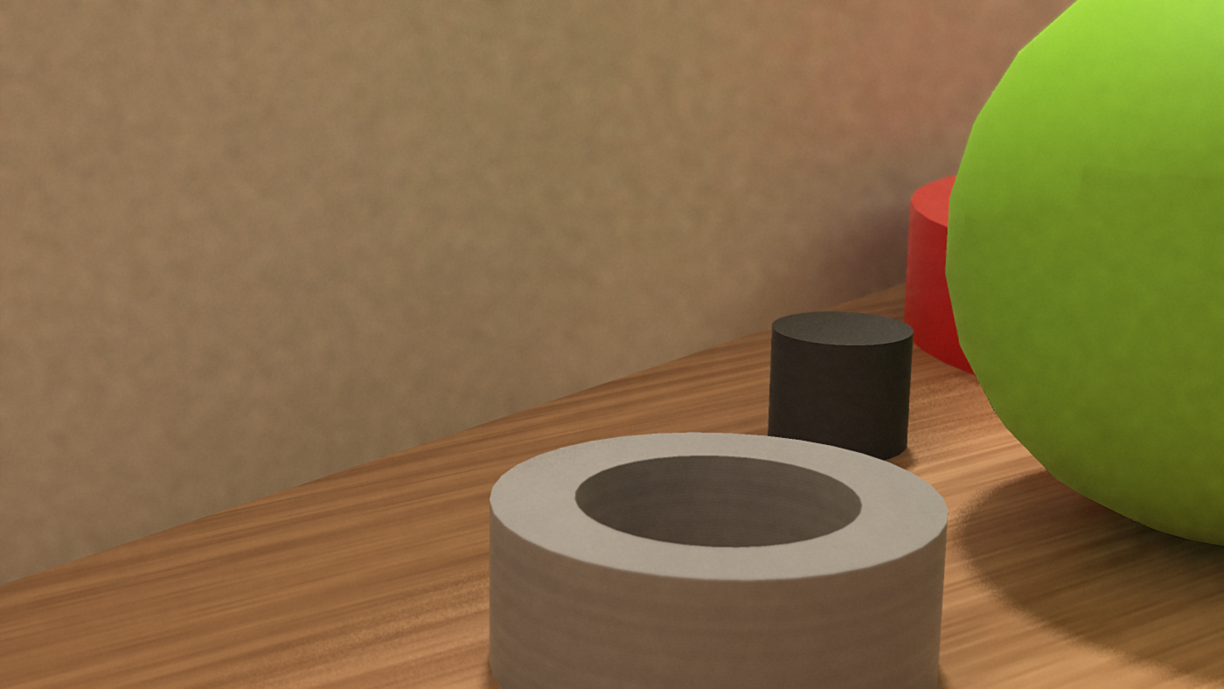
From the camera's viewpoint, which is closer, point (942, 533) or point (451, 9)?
point (942, 533)

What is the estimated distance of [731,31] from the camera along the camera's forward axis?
1.191 feet

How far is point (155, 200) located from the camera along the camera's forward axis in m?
0.265

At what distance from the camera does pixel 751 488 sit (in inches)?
9.76

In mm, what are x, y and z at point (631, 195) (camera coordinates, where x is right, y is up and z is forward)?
(3, 25, 347)

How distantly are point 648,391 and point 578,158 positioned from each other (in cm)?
4.1

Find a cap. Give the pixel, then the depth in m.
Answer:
(841,381), 0.305 m

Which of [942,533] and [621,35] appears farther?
[621,35]

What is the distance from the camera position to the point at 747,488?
248 mm

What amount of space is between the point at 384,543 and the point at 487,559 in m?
0.015

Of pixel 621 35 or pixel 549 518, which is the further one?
pixel 621 35

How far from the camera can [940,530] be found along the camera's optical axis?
223mm

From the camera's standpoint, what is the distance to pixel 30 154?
24.8 cm

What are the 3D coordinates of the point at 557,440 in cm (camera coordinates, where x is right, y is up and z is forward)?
(-0.8, -1.5, 31.8)

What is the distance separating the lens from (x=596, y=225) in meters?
0.341

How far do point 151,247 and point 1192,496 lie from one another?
13.4 centimetres

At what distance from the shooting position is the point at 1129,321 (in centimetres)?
24.5

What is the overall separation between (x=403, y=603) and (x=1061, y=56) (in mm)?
106
